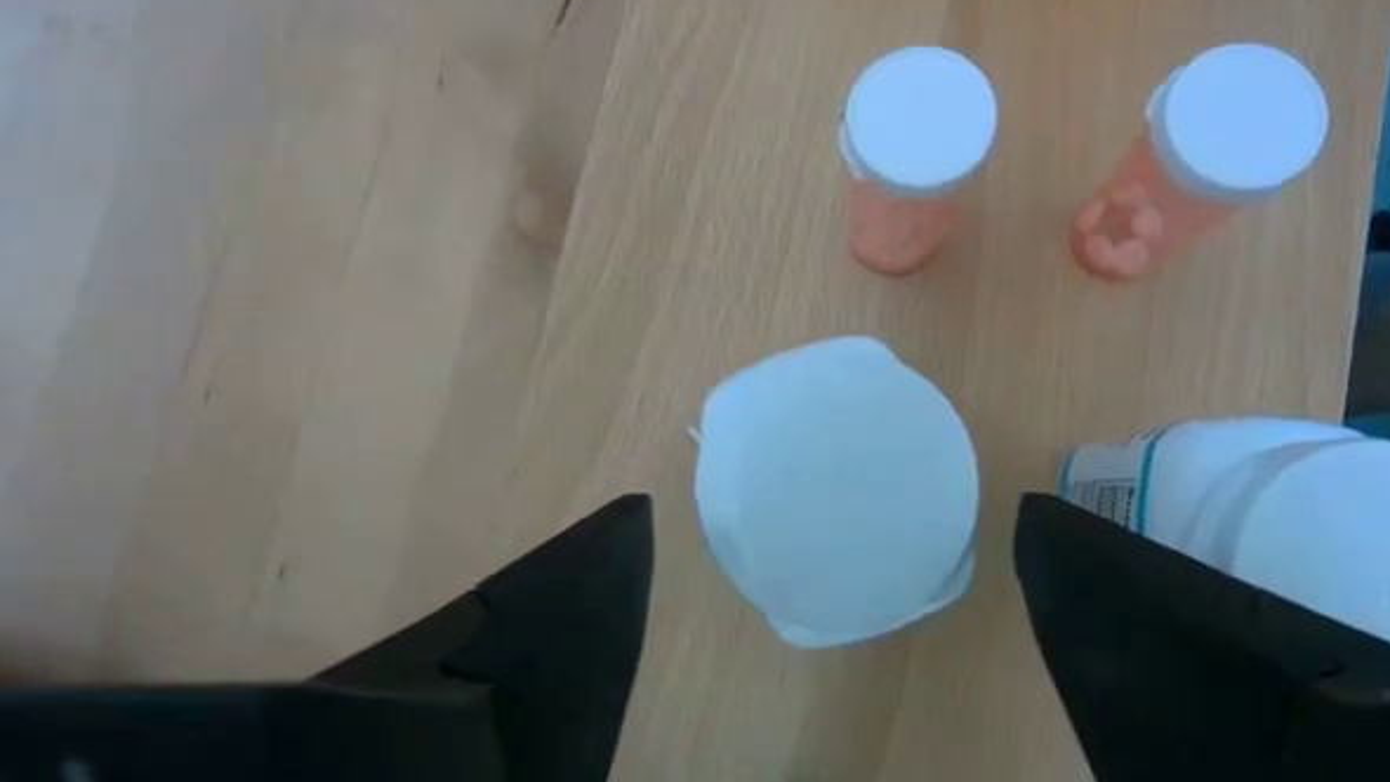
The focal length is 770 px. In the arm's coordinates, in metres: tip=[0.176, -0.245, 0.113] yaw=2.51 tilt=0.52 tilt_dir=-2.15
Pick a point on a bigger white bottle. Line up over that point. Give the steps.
Bigger white bottle: at (1320, 538)
Going straight down, the gripper lands at: (808, 536)
Gap right in the image ≈ 0.061 m
Gap up in the image ≈ -0.001 m
Image right, in the arm's axes = (cos(yaw), sin(yaw)) = (cos(2.51), sin(2.51)) = (-0.807, 0.590)
Image up, in the arm's axes = (-sin(yaw), cos(yaw)) = (-0.590, -0.807)
Move = gap right × image right + gap up × image up = 0.061 × (-0.807, 0.590) + (-0.001) × (-0.590, -0.807) = (-0.049, 0.037) m
Goal = tip + move = (0.176, -0.245) + (-0.049, 0.037) = (0.127, -0.208) m
Distance to move = √((-0.049)² + 0.037²) = 0.061 m
Lined up before moving (within 0.02 m)? 0.061 ≥ 0.02, so no
